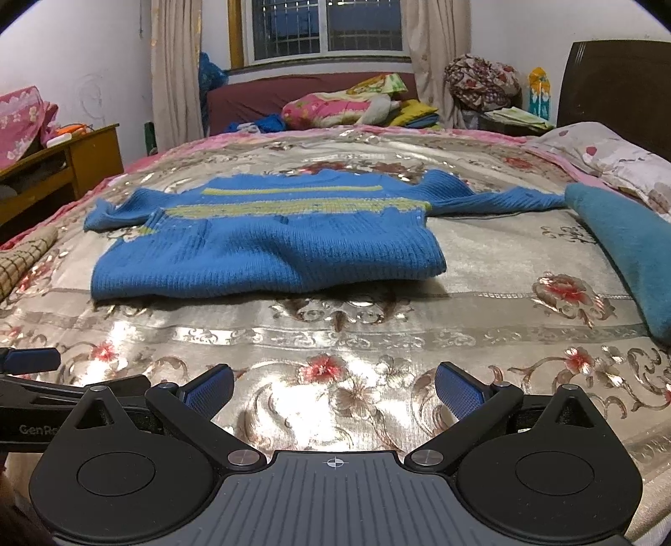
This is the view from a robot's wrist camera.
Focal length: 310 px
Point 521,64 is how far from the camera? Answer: 1434 millimeters
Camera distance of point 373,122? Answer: 1602 millimeters
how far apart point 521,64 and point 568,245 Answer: 2098 millimeters
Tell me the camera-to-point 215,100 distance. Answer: 2012 millimeters
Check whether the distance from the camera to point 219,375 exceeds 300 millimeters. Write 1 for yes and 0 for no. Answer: 0
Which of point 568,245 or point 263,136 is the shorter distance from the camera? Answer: point 568,245
